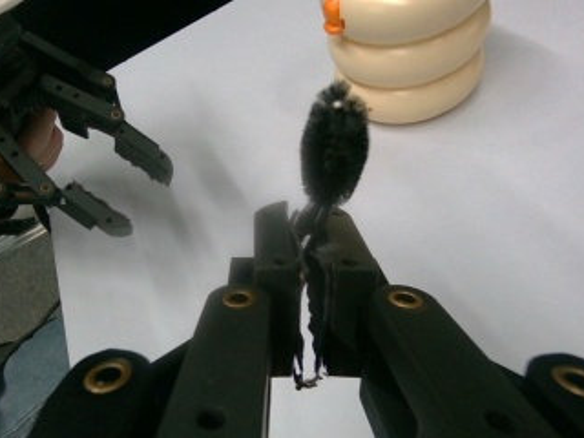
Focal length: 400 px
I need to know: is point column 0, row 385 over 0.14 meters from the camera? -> Yes.
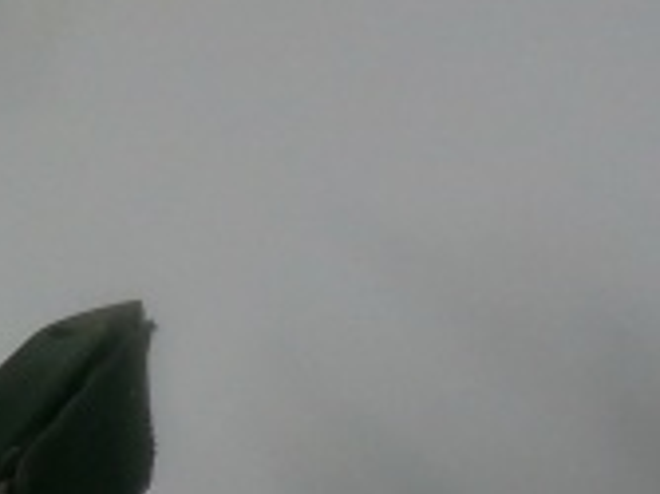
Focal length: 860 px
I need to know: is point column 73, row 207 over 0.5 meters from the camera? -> No.
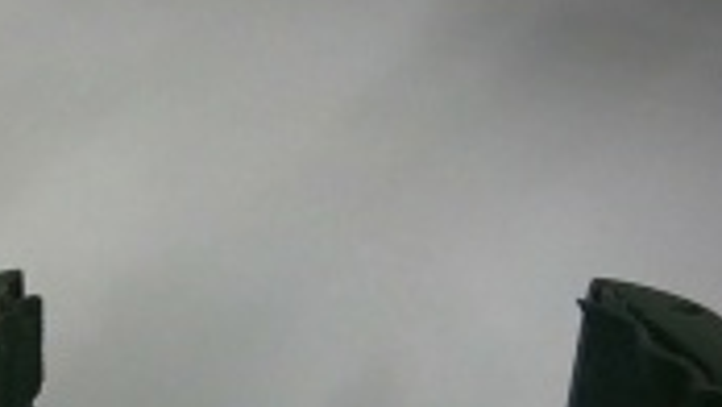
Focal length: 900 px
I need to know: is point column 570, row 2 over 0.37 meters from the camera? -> No.
